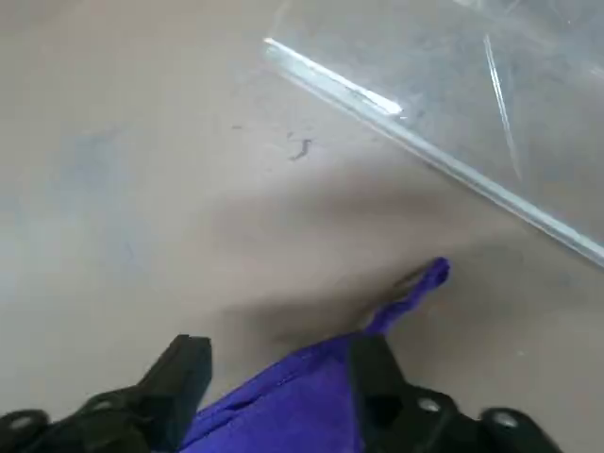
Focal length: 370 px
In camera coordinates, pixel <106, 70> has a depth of 19.4 centimeters.
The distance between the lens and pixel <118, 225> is 20.9 centimeters.
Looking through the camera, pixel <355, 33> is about 17.2 centimeters away.
